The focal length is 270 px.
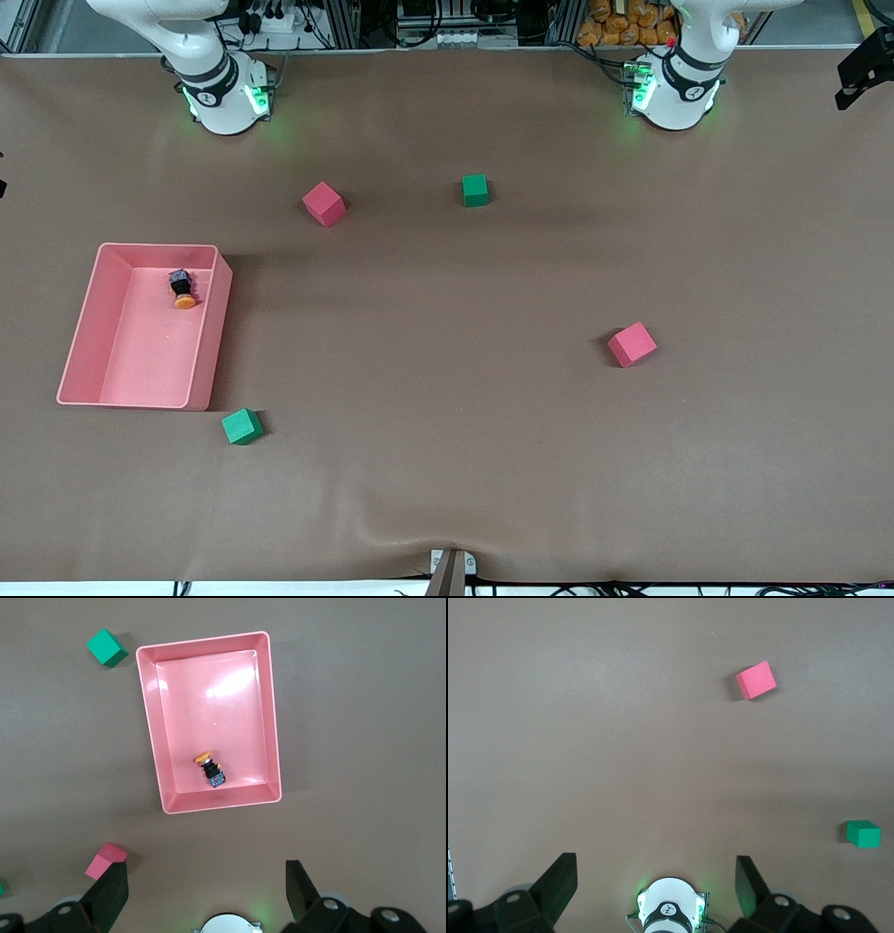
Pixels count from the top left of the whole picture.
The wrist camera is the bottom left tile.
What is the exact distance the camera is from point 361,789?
0.64m

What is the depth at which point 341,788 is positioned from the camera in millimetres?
639

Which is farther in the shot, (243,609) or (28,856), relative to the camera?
(28,856)

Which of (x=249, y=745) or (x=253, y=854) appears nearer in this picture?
(x=249, y=745)

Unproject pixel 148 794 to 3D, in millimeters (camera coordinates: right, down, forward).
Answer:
(-181, 66, 644)

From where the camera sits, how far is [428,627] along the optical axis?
56.0 centimetres

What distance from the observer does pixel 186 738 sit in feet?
2.01

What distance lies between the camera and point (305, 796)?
64.3cm

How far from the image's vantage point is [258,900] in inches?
27.89

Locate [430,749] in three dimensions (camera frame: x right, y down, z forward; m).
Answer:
(0.476, -0.039, 0.617)

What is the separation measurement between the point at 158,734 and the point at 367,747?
0.47 metres

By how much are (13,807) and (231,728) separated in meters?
0.56

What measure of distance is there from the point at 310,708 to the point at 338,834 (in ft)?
1.04

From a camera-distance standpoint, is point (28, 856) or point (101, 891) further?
point (28, 856)

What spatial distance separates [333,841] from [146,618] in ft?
2.19

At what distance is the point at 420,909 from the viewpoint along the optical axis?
71.3 cm

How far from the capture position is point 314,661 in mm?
576
